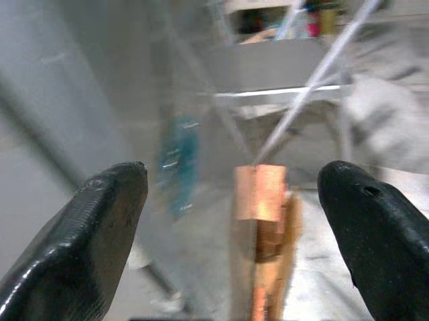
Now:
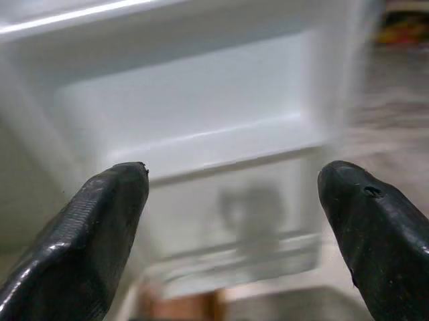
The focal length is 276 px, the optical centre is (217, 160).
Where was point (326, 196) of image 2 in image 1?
on the gripper
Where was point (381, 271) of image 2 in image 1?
on the gripper
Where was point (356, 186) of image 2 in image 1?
on the gripper
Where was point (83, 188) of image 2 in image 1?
on the gripper
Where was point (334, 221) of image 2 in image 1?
on the gripper
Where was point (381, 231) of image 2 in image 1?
on the gripper
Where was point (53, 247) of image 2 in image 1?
on the gripper
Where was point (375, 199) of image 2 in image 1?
on the gripper
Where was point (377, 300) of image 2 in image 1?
on the gripper
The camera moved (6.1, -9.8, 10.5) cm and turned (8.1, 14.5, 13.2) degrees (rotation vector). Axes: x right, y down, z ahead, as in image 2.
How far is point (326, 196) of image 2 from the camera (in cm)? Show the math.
Same point in image 1: it moves with the camera, so can't triangulate
Estimated depth ≈ 9.6 cm
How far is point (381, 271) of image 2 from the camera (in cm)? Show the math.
Same point in image 1: it moves with the camera, so can't triangulate
Estimated depth ≈ 6.9 cm
